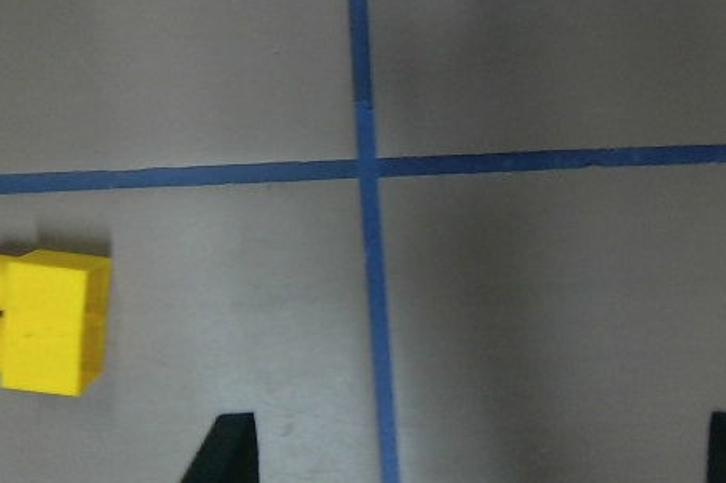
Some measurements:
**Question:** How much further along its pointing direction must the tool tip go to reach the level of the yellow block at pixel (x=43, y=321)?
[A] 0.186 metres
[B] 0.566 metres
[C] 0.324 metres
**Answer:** [A]

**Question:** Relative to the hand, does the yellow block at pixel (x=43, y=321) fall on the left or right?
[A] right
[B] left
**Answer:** [B]

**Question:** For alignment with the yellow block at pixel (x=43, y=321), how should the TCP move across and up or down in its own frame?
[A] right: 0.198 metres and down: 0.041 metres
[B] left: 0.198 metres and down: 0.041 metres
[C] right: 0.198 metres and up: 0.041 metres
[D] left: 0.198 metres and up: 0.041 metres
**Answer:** [B]

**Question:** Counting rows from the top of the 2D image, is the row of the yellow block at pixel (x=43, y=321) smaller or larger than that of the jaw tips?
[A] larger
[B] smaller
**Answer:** [B]

